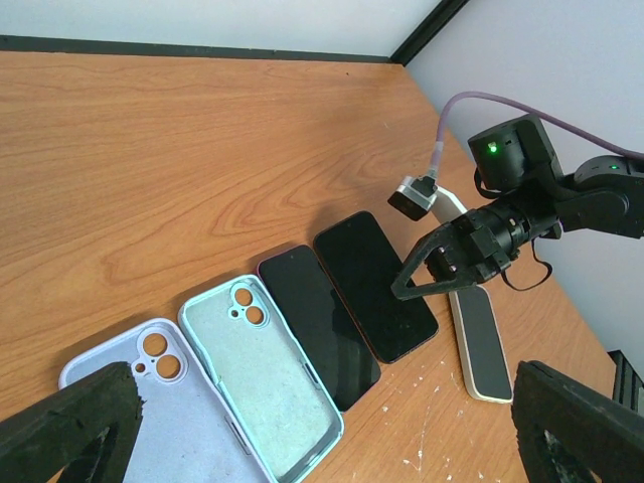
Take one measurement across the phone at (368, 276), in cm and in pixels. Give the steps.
Real size: about 15.0 cm
Endpoints: (337, 224), (412, 349)
Apparent size = sqrt((412 - 337)^2 + (349 - 224)^2) = 146 px
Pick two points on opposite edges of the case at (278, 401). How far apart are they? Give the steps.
Real size: about 15.2 cm
Endpoints: (211, 289), (316, 464)
Apparent size = sqrt((316 - 211)^2 + (464 - 289)^2) = 204 px
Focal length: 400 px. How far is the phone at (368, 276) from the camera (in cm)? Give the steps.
Depth = focal length * real size / apparent size = 400 * 15.0 / 146 = 41.1 cm
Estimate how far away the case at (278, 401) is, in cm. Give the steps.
Depth = focal length * real size / apparent size = 400 * 15.2 / 204 = 29.8 cm
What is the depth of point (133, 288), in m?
0.279
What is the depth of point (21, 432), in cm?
6.1
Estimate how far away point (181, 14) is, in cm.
41.3
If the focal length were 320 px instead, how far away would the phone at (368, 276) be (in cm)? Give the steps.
Depth = focal length * real size / apparent size = 320 * 15.0 / 146 = 32.9 cm
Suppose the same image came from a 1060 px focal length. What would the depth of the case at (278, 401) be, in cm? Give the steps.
Depth = focal length * real size / apparent size = 1060 * 15.2 / 204 = 79.0 cm
